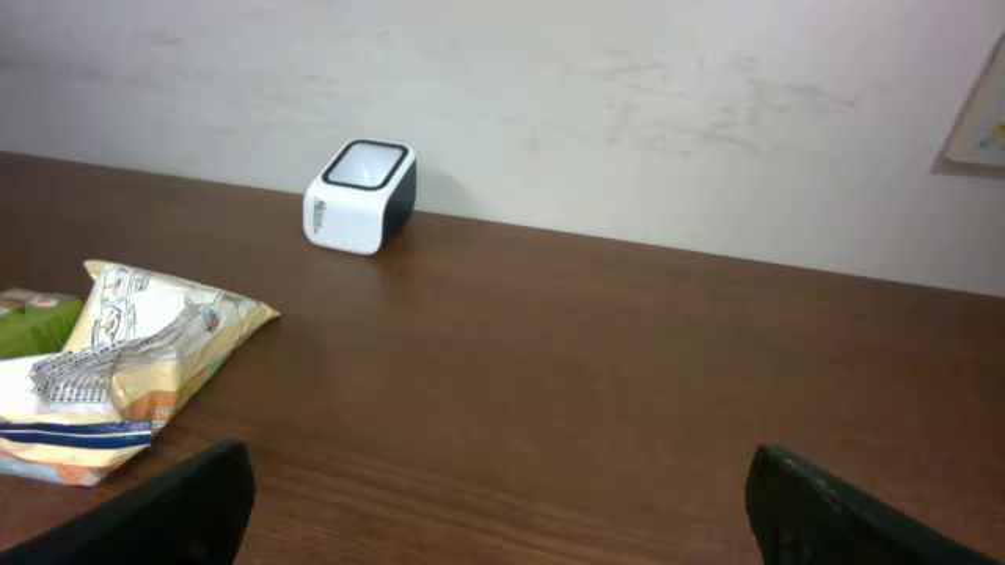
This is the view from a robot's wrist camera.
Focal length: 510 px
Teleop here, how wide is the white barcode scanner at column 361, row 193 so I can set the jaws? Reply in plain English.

About 11.9cm.

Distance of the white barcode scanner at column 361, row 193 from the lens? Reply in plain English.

That's 51.7cm.

